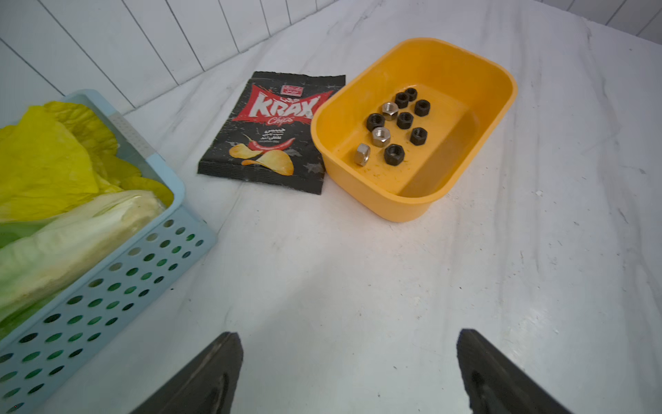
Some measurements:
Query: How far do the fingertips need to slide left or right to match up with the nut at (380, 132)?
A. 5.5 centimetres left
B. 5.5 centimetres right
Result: B
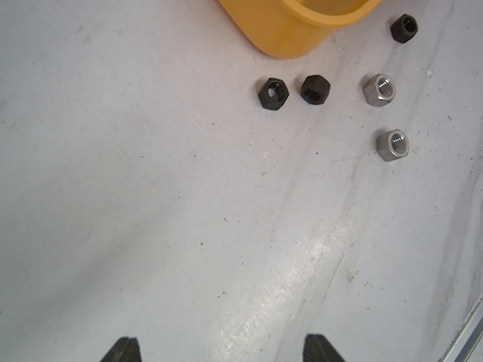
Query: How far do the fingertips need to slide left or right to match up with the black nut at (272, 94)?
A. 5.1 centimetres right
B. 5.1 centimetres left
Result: A
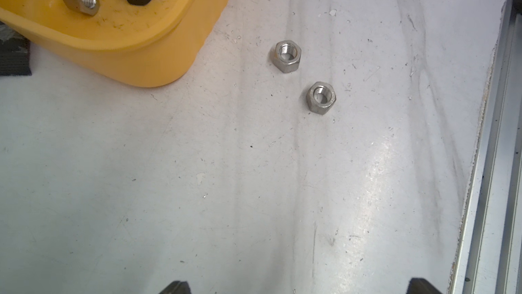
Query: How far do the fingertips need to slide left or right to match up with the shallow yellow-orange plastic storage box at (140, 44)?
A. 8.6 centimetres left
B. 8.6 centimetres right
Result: A
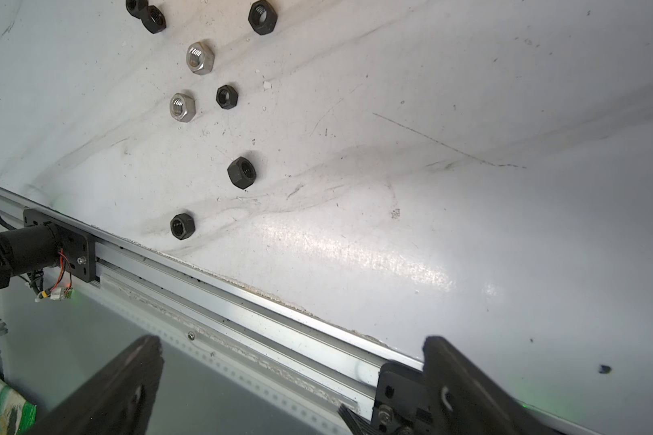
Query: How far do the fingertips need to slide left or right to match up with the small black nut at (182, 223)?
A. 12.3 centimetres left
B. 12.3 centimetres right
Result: A
